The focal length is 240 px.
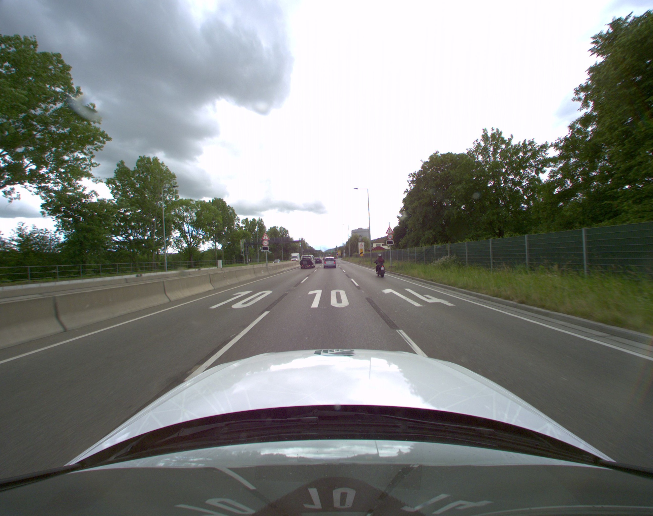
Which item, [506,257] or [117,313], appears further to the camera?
[506,257]

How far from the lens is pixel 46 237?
28269 mm

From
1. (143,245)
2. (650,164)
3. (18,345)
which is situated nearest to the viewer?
(18,345)

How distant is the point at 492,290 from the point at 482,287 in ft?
2.54

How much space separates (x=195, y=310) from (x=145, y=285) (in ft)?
7.65

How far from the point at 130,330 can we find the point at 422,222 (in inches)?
1168

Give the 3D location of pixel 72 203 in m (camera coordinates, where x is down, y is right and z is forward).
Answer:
(-5.67, -28.21, 26.63)

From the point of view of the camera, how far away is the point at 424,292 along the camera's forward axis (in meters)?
9.88

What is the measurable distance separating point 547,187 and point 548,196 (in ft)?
3.88

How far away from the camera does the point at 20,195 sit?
23.3 meters

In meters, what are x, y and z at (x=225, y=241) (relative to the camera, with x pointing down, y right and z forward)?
(-4.19, -30.25, 70.27)

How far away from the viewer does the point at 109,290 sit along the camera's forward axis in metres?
6.74

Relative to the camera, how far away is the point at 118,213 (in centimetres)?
3130

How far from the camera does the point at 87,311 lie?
19.7 feet

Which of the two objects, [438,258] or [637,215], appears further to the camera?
[438,258]

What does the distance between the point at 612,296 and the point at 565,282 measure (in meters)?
2.58

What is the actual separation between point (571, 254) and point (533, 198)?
16.6 m

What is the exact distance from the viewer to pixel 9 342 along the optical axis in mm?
4464

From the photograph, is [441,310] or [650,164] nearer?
[441,310]

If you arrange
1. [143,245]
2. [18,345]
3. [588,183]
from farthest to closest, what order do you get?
[143,245] → [588,183] → [18,345]

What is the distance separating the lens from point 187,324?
573 centimetres

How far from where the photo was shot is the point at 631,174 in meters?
10.0

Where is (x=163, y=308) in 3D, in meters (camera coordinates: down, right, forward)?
(1.62, -5.30, 7.71)
